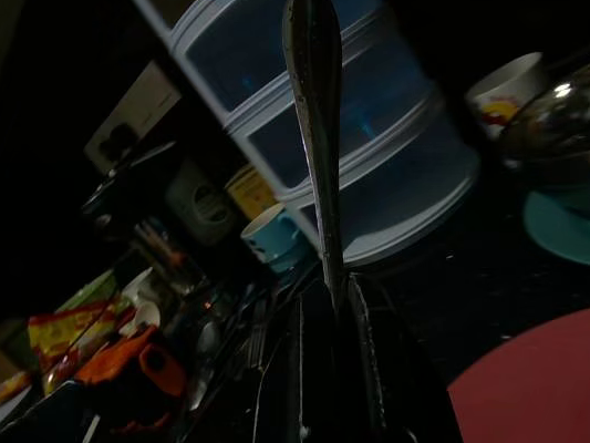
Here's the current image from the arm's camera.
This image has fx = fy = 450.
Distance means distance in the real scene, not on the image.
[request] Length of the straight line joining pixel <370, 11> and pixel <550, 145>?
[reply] About 0.224 metres
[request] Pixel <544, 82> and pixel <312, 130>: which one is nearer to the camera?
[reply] Pixel <312, 130>
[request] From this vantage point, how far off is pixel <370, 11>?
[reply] About 0.446 metres
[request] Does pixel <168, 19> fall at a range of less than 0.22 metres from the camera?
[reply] Nope
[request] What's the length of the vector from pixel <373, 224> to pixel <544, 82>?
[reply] About 0.233 metres
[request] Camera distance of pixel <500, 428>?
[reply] About 0.223 metres
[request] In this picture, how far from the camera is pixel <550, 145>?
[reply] About 0.334 metres
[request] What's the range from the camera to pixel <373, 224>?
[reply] About 0.518 metres
